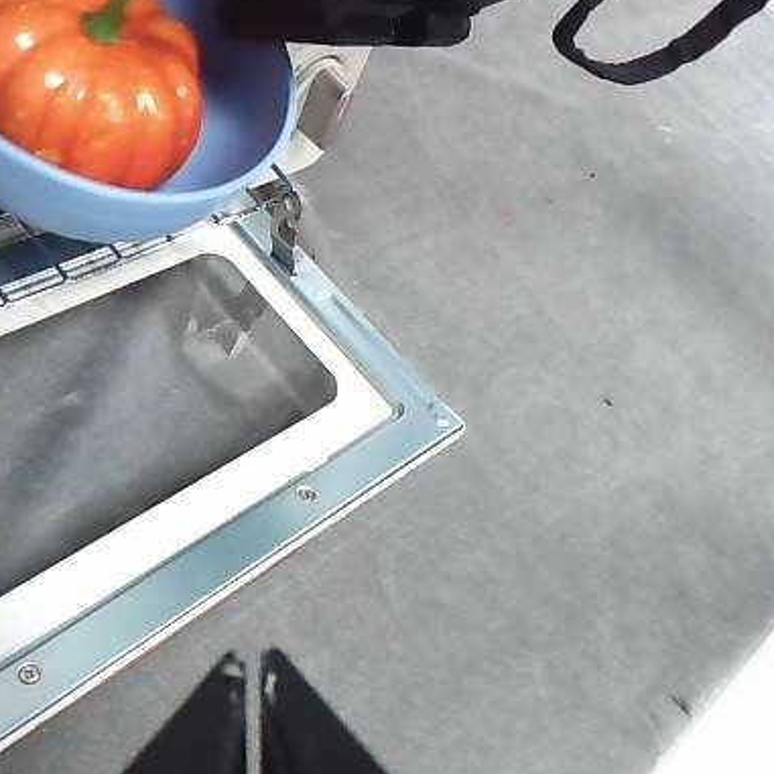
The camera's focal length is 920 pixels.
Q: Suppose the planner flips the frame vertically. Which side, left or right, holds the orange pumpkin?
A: Left.
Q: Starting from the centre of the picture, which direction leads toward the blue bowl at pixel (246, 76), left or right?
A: Left.
